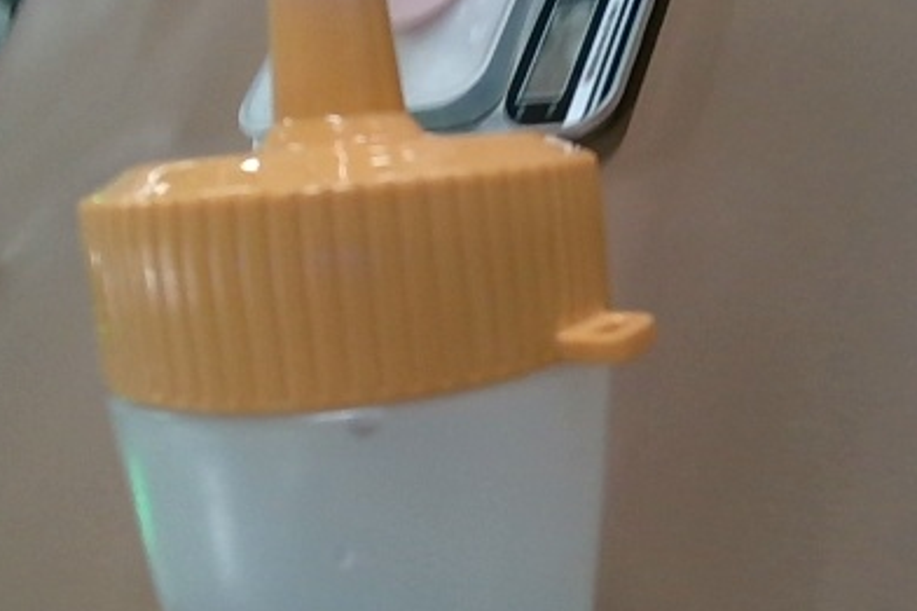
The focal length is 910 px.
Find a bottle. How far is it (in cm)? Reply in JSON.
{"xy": [359, 333], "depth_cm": 8.2}
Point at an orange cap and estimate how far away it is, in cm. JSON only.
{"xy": [370, 258], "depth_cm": 8.1}
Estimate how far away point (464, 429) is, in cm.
8.8
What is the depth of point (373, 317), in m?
0.081
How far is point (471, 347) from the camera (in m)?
0.085
